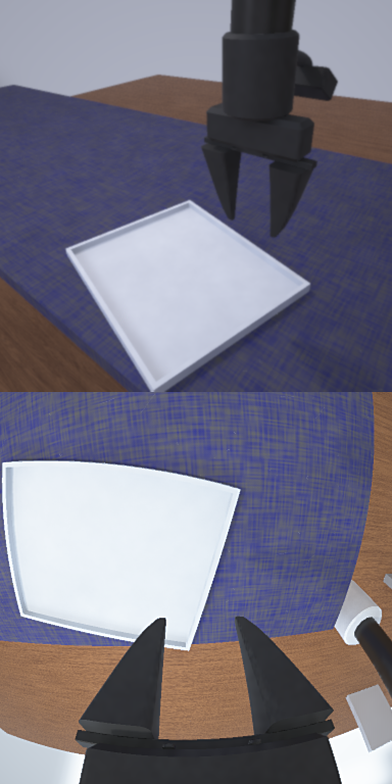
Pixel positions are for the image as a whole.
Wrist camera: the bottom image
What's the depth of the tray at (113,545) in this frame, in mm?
About 244mm.
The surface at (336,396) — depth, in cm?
About 15.8cm.
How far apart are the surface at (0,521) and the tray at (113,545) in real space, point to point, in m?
About 0.173m.
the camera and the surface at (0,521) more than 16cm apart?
Yes.
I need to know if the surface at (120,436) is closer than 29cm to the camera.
Yes.
